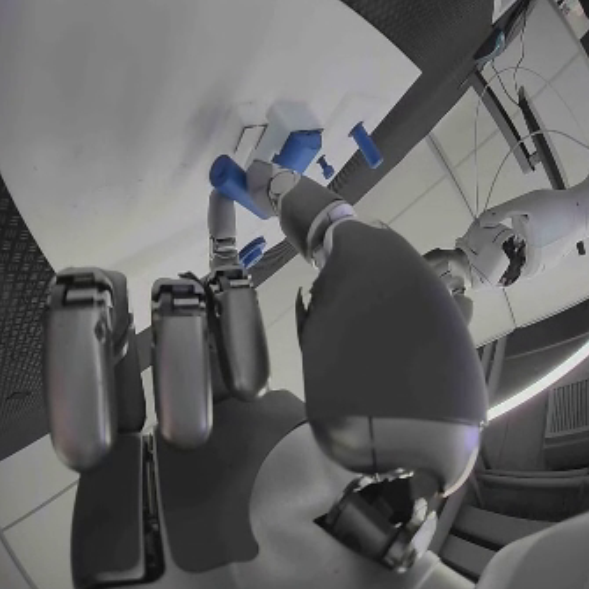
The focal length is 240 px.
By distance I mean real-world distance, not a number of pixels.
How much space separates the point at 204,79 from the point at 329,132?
0.154 m

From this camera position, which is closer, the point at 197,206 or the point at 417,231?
the point at 197,206

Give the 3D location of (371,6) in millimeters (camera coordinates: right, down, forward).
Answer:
(55, -147, 102)

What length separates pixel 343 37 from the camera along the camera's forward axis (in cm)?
11.3

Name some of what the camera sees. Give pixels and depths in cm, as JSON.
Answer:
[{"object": "block", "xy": [296, 152], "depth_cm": 14.2}]

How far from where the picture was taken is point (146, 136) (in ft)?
0.282

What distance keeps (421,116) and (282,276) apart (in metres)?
1.179

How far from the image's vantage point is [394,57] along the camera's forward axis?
0.546ft

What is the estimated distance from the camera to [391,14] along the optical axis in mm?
117

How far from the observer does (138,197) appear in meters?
0.113

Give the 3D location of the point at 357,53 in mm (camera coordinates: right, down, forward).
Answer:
(51, -141, 134)

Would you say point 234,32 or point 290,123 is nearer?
point 234,32

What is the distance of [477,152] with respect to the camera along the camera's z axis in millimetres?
941

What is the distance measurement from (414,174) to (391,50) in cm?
130.8

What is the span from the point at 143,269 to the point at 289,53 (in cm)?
17.9

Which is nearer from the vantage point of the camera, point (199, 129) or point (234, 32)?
point (234, 32)

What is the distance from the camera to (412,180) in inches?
49.32

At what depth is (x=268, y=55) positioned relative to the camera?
0.094 metres
